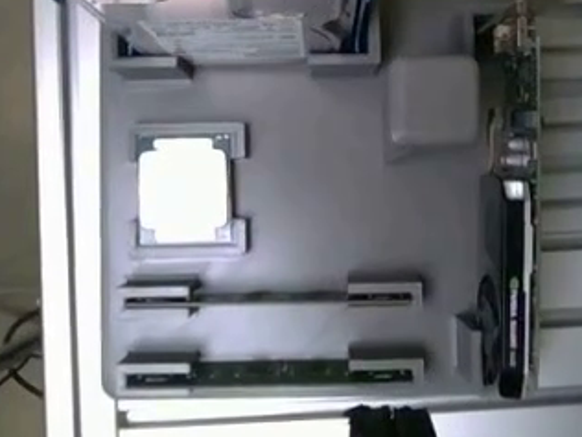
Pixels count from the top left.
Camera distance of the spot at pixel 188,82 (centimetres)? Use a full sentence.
Measured from the camera, the spot at pixel 188,82 is 36.8 cm away.
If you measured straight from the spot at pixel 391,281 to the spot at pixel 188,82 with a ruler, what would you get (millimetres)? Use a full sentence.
The distance of the spot at pixel 391,281 from the spot at pixel 188,82 is about 143 mm.
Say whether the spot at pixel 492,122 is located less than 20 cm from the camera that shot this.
nope
